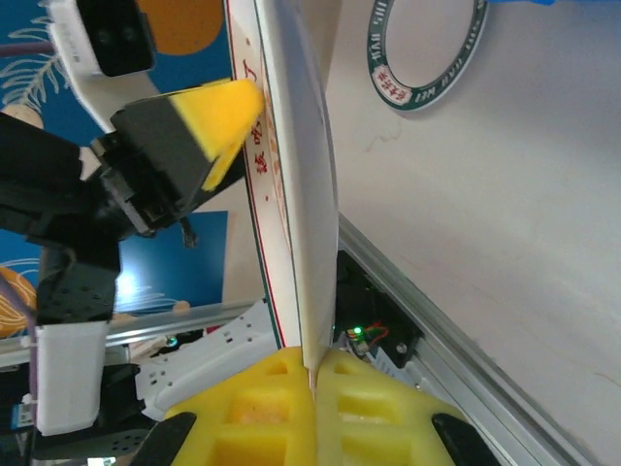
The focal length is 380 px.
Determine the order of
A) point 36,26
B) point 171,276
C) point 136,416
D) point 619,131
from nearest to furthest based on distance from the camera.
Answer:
point 619,131
point 136,416
point 36,26
point 171,276

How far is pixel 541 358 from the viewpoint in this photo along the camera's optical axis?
335 millimetres

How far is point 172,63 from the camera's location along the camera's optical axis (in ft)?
1.854

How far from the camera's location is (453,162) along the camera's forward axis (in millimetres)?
404

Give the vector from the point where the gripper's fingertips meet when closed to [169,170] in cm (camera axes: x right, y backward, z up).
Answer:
(-7.2, -9.8, 6.5)

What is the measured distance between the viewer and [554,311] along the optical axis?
32.2cm

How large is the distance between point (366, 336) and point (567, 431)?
25.6cm

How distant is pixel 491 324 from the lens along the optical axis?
14.91 inches

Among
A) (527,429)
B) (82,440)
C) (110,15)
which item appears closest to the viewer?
(110,15)

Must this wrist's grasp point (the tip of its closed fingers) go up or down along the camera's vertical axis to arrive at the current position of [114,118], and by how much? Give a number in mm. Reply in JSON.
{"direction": "up", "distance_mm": 95}

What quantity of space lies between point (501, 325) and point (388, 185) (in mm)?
217

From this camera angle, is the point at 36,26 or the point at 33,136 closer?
the point at 33,136

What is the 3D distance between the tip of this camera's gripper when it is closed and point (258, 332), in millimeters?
377

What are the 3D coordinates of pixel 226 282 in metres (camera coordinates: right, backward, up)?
(-0.178, -0.829, -0.109)

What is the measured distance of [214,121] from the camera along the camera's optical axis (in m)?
0.161

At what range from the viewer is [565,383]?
0.318 m

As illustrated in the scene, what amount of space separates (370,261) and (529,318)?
24.0 cm

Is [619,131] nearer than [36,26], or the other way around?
[619,131]

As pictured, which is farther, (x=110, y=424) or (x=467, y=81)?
(x=110, y=424)

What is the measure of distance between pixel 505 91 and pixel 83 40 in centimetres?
33.2

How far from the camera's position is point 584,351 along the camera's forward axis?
0.303 meters

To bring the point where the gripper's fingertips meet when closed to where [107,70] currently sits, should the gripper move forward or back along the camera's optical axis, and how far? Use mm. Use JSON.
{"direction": "forward", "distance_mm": 118}

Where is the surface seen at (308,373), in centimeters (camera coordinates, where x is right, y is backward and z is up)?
(0.0, -7.8, -2.9)

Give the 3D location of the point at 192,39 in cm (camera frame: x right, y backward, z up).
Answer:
(-17.2, -56.0, 28.7)

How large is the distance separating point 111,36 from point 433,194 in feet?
1.127

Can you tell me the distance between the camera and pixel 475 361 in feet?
1.313

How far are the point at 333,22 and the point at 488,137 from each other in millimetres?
354
